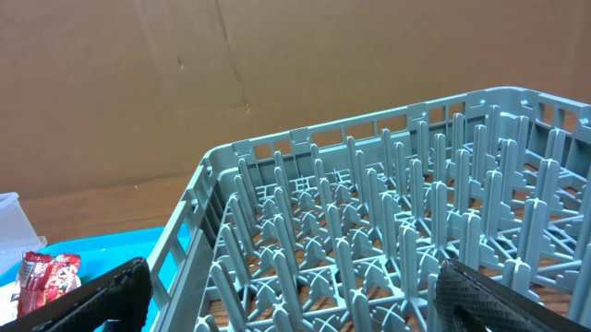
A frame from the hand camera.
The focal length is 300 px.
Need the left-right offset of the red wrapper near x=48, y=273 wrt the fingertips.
Probably 30.1 cm to the left.
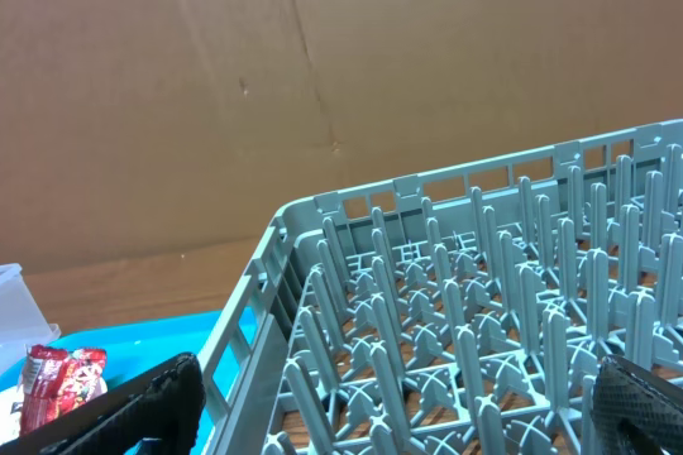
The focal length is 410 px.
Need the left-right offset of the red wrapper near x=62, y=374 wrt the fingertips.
Probably 30.1 cm to the left.
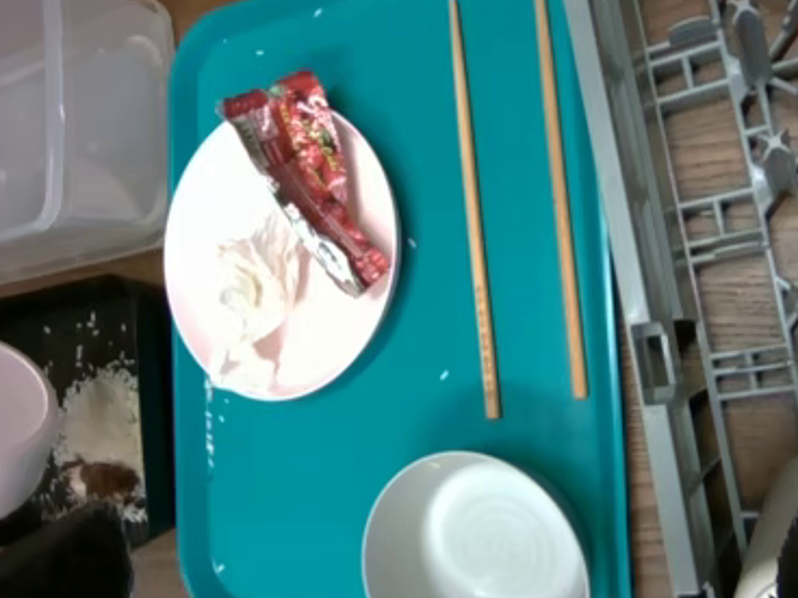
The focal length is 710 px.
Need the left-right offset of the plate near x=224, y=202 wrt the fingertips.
Probably 15.5 cm to the left.
